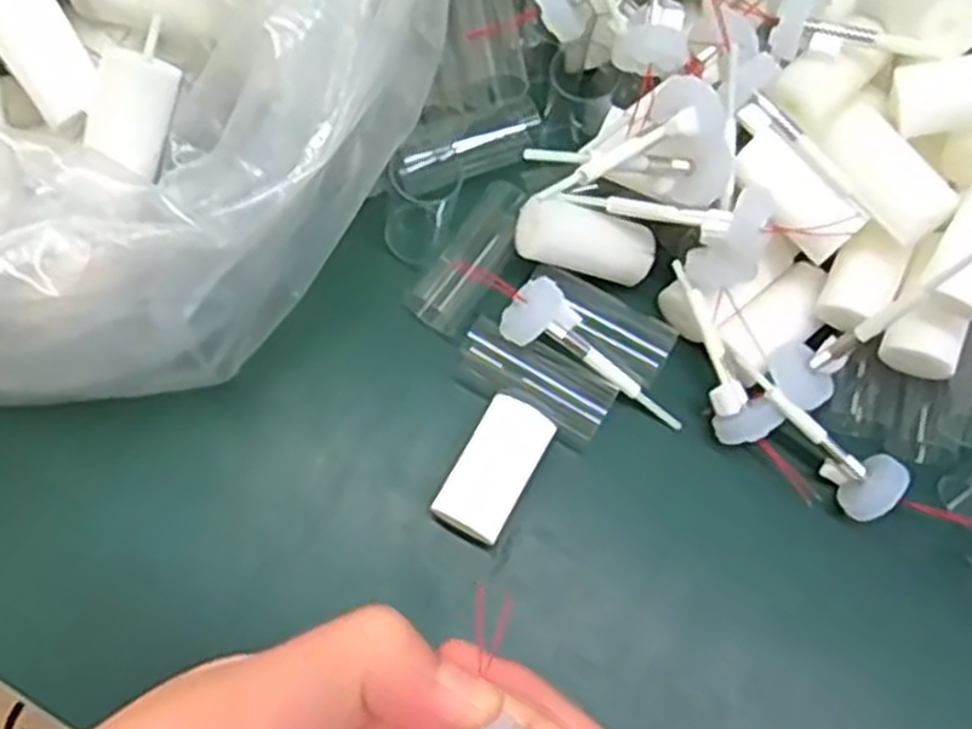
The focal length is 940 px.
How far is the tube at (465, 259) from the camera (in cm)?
29.6
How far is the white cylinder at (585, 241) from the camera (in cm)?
28.9
